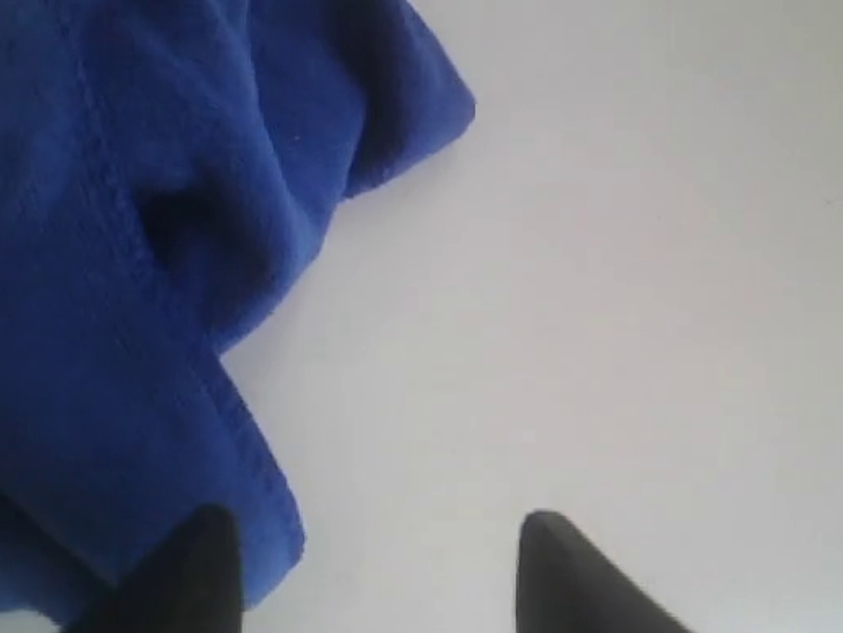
[request] I need to line up with the blue towel near (103, 183). How far sideways? Reply in plain English.
[reply] 4.3 cm left, roughly.
[request] if the hand moves 5 cm straight ahead, does it still fall short of the blue towel near (103, 183)
[reply] no
